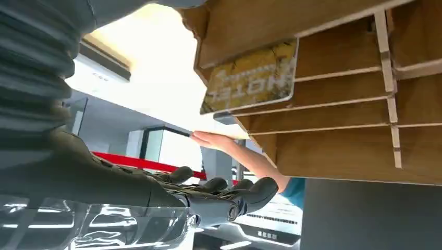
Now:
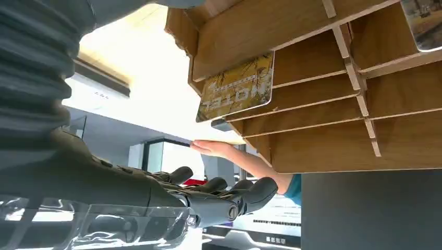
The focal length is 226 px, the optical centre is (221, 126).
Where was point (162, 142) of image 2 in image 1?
[162, 130]
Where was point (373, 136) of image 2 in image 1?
[398, 145]
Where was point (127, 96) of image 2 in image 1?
[127, 79]
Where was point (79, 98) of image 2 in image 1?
[77, 79]
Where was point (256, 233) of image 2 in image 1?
[248, 227]
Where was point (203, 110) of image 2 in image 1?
[208, 101]
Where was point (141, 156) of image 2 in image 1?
[140, 143]
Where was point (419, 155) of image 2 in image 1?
out of view
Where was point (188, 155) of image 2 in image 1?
[187, 146]
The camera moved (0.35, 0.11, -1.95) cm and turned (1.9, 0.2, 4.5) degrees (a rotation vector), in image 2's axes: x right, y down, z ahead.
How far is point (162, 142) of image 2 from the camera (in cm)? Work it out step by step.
Match in image 1: (162, 130)
Lens distortion: small
Without the rotation = (162, 130) rotated by (-1.9, -0.2, -4.5) degrees = (162, 142)
Shift in x = 162 − 162 = 0 px, too small to triangulate
Estimated depth ≈ 351.1 cm
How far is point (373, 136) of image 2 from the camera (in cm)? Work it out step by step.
Match in image 1: (398, 145)
Lens distortion: small
Without the rotation = (398, 145) rotated by (-1.9, -0.2, -4.5) degrees = (398, 139)
Shift in x = 398 − 373 = 25 px
Pixels from centre = 398 − 221 = 177 px
Depth = (focal length × move right − pixels from centre × move ahead) / shift = (226 × 0.35 − 177 × (-1.95)) / 25 = (79.1 − (-345.15)) / 25 = 424.25 / 25 = 17.0 cm
